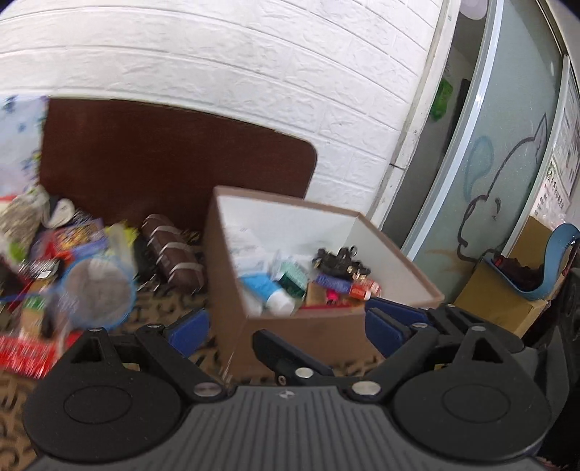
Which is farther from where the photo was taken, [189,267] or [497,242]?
[497,242]

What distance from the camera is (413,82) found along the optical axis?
0.47 metres

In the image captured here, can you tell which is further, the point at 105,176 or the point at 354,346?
the point at 105,176

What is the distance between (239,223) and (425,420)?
1.430 feet

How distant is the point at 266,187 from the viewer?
0.46 metres

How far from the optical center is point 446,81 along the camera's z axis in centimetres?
139.1

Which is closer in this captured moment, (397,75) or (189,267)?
(189,267)

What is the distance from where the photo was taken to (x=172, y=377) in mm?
64

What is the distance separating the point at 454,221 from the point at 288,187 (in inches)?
23.07

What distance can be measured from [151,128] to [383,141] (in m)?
0.46

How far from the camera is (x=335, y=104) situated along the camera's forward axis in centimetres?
45.8

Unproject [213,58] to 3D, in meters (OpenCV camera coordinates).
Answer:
(-0.117, -0.303, 0.349)

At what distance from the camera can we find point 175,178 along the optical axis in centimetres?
39.8

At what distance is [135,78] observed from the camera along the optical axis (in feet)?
1.05

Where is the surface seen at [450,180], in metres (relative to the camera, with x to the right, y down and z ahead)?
(0.436, -0.170, 0.603)

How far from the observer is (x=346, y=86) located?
442 mm

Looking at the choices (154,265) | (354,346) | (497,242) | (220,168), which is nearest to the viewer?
(354,346)

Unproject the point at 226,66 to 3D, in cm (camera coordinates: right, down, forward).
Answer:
(-9.6, -29.4, 36.4)

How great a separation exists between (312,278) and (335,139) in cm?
27.5

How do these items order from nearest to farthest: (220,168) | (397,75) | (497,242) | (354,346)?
(354,346), (220,168), (397,75), (497,242)

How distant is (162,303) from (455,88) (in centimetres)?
219.3

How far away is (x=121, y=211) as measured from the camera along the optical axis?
0.39 m

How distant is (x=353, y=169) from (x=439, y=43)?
39.1cm
